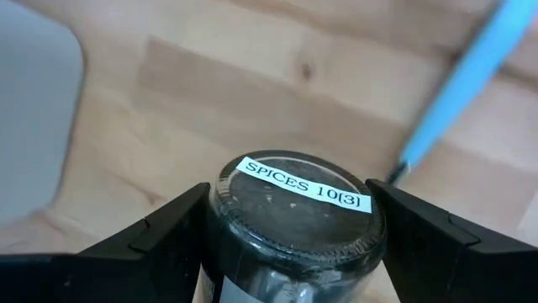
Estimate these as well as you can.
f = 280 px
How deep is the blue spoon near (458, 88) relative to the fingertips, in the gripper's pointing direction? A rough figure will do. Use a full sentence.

Along the gripper's pointing direction, the blue spoon near (458, 88) lies ahead of the fingertips by 33 millimetres.

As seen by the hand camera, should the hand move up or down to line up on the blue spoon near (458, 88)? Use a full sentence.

The gripper, to aim squarely at the blue spoon near (458, 88), must move in the image up.

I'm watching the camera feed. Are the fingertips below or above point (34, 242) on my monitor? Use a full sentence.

The fingertips appear above point (34, 242) in the picture.

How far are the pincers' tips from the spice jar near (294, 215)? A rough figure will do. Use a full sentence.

From the fingertips, the distance to the spice jar near (294, 215) comes to 31 millimetres.

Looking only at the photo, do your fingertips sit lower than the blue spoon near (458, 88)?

Yes.

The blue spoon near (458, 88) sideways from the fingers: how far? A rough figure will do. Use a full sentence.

The TCP must translate sideways to align with the blue spoon near (458, 88), by 78 millimetres to the right.

